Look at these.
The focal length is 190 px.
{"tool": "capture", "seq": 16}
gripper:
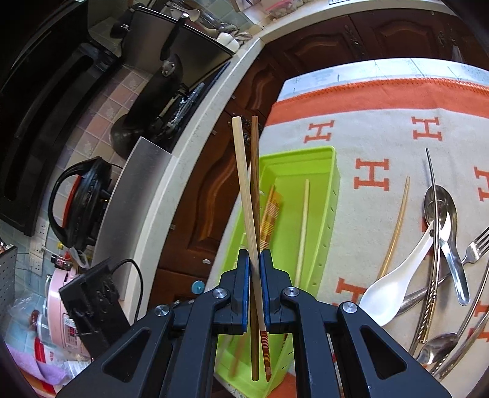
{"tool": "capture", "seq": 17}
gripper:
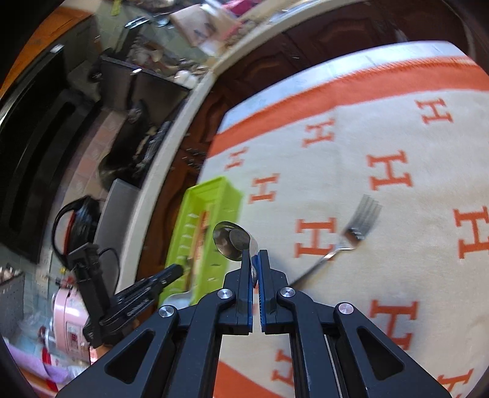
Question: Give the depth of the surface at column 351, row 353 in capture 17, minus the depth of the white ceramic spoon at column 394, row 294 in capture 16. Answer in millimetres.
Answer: -86 millimeters

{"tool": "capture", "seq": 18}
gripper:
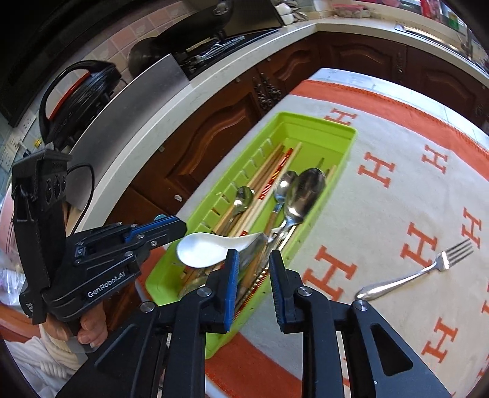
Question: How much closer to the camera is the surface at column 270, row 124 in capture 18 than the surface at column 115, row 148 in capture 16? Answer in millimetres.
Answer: 421 millimeters

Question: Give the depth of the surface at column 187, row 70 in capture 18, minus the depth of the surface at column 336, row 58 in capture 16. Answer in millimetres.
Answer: -102 millimeters

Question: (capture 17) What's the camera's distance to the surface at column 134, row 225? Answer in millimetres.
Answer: 410 millimeters

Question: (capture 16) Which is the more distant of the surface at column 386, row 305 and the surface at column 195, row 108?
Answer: the surface at column 195, row 108

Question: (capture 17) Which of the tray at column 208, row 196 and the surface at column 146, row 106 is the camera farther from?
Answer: the surface at column 146, row 106

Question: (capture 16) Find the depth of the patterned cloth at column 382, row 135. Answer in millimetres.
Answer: 200 millimeters

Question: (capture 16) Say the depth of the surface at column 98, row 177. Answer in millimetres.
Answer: 388 millimeters

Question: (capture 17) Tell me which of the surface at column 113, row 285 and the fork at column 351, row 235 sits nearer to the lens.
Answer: the fork at column 351, row 235

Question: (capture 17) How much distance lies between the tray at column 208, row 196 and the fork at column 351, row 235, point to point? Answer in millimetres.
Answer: 261 millimeters

